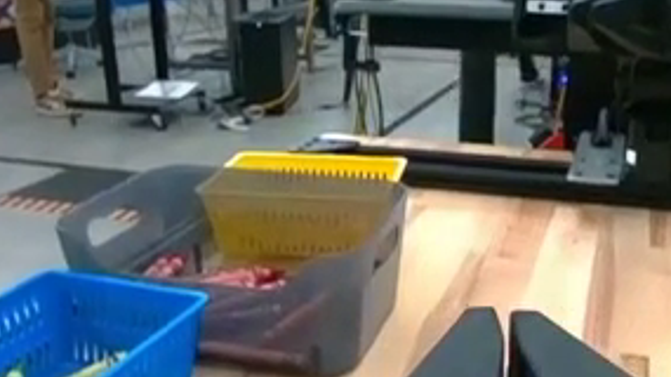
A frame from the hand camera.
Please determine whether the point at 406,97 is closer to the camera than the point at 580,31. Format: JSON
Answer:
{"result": false}
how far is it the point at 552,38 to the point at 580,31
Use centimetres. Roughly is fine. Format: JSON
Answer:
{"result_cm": 7}
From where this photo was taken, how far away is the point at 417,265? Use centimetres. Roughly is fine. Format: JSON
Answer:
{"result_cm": 59}
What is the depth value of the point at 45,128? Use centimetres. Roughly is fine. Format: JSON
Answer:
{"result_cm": 434}
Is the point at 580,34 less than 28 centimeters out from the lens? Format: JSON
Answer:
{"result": false}
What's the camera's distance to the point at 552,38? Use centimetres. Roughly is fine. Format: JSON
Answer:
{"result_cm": 59}
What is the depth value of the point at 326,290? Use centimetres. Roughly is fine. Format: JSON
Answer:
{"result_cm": 43}
